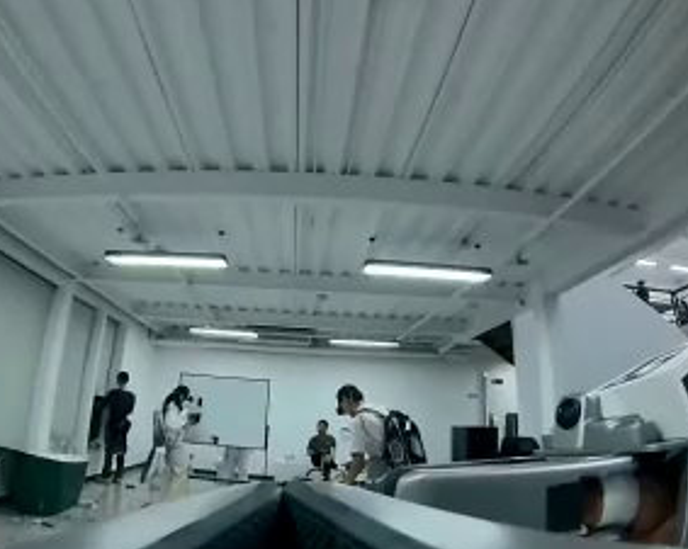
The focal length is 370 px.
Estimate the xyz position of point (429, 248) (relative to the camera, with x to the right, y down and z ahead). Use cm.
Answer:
(87.9, -26.7, 381.8)

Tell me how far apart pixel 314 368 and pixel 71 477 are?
3.29 m

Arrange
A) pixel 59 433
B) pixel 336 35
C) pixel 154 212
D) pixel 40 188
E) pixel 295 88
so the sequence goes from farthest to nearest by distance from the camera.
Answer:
pixel 59 433, pixel 154 212, pixel 40 188, pixel 295 88, pixel 336 35

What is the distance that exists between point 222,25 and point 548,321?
4356 millimetres

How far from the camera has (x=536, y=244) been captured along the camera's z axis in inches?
143.18

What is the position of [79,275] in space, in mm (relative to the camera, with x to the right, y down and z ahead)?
(-3238, -37, 3790)

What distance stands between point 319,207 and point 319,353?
250.3 centimetres

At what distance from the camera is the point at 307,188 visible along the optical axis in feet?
8.33

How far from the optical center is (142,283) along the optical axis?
398.8cm

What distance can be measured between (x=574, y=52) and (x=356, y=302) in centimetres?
371.2

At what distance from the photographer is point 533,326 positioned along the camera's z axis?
14.469ft

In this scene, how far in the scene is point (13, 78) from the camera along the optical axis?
1509 millimetres

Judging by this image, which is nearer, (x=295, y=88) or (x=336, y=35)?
(x=336, y=35)

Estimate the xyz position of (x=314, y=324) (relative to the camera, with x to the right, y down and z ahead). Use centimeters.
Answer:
(-38.5, 67.3, 490.1)

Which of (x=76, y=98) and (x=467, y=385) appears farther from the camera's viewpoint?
(x=467, y=385)

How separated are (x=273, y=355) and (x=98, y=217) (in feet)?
9.34

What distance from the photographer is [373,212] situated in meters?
3.19

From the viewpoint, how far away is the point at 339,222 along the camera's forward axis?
333.3 centimetres

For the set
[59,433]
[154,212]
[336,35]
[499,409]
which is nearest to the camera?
[336,35]

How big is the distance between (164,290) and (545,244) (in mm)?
4447

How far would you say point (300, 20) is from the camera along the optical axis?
1.53 metres

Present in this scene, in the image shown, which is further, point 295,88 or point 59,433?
point 59,433

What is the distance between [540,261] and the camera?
13.251ft
